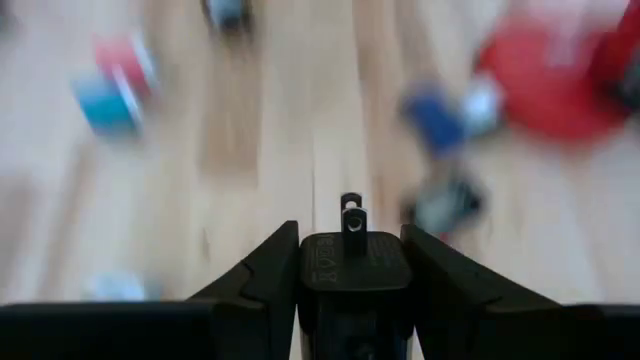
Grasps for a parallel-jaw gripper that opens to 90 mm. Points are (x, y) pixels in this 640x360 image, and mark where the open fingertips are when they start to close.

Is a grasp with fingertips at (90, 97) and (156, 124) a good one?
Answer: Yes

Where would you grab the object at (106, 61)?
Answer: [[78, 86], [184, 108]]

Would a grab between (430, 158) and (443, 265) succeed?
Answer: No

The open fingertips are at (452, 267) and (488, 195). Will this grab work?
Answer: No

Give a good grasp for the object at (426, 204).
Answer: [[398, 240], [472, 181]]

